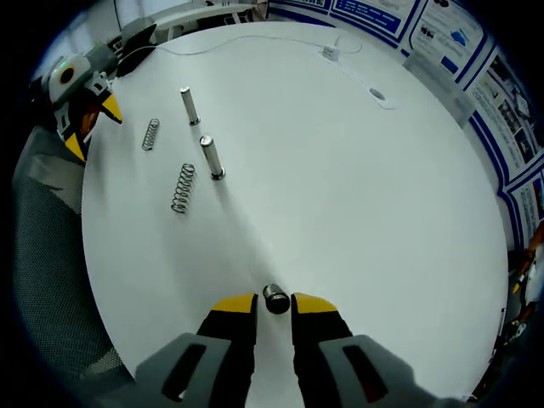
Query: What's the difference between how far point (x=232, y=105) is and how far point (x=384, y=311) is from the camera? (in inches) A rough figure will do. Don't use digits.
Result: Three inches.
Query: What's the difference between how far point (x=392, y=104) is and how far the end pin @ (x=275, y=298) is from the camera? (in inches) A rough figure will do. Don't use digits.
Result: Seven inches.
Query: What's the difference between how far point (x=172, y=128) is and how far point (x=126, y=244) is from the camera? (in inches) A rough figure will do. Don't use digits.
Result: Two inches.
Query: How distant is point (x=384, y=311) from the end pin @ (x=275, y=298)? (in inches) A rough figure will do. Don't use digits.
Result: Six inches.
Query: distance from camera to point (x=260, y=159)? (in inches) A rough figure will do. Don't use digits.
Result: Eight inches.
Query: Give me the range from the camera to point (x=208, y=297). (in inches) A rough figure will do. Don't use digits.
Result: Six inches.
